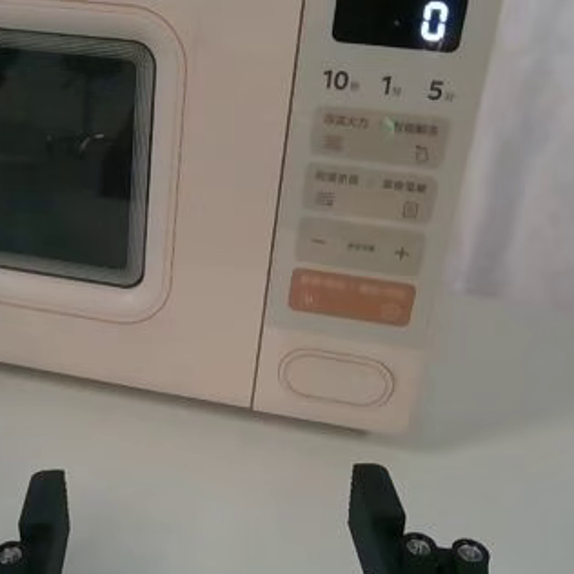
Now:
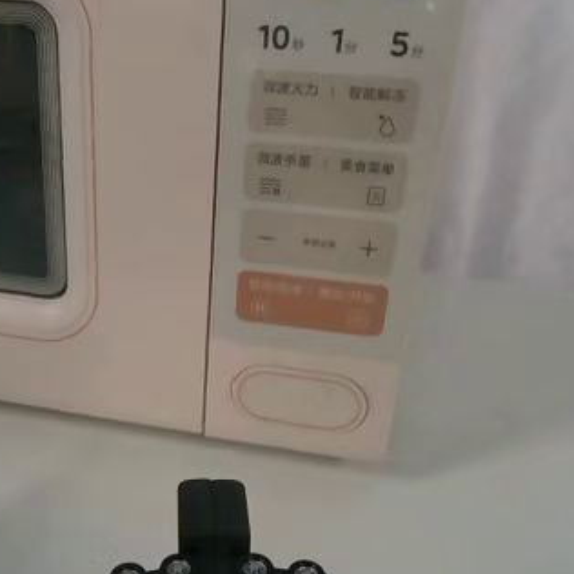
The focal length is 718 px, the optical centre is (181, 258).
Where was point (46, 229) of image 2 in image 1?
[130, 229]
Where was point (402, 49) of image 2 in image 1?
[437, 94]
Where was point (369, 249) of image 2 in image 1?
[402, 254]
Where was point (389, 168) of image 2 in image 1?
[422, 187]
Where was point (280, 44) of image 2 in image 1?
[340, 86]
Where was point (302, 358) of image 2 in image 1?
[341, 344]
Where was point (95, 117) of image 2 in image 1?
[182, 137]
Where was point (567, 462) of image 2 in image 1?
[555, 445]
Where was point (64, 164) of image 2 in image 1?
[152, 174]
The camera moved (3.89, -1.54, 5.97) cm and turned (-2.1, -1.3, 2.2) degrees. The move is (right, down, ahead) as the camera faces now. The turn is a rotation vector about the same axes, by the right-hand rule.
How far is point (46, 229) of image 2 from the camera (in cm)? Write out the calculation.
Match in image 1: (130, 229)
Lens distortion: small
Without the rotation = (130, 229) rotated by (2.1, 1.3, -2.2) degrees = (145, 204)
Shift in x = 145 - 46 = 99 px
Pixels from centre = 145 - 181 = -36 px
Depth = (focal length * move right - pixels from centre * move ahead) / shift = (718 * 3.89 - (-36) * 5.97) / 99 = (2793.02 - (-214.92)) / 99 = 3007.94 / 99 = 30.4 cm
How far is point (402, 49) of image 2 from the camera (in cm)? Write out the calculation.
Match in image 1: (437, 94)
Lens distortion: small
Without the rotation = (437, 94) rotated by (2.1, 1.3, -2.2) degrees = (451, 54)
Shift in x = 451 - 402 = 49 px
Pixels from centre = 451 - 181 = 270 px
Depth = (focal length * move right - pixels from centre * move ahead) / shift = (718 * 3.89 - 270 * 5.97) / 49 = (2793.02 - 1611.9) / 49 = 1181.12 / 49 = 24.1 cm
